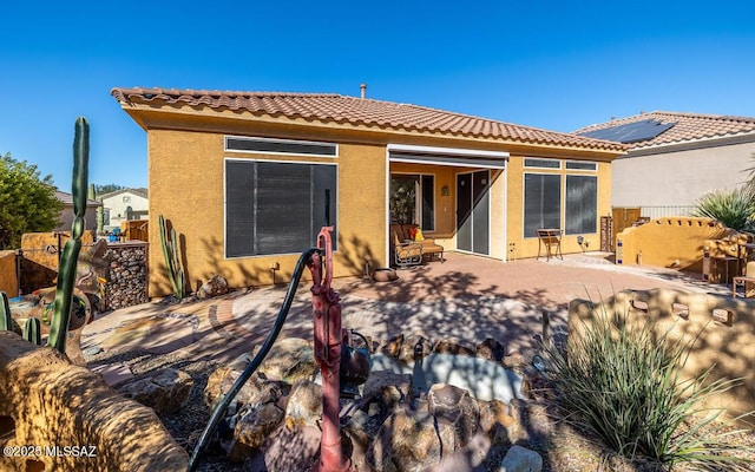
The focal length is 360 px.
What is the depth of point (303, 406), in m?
2.76
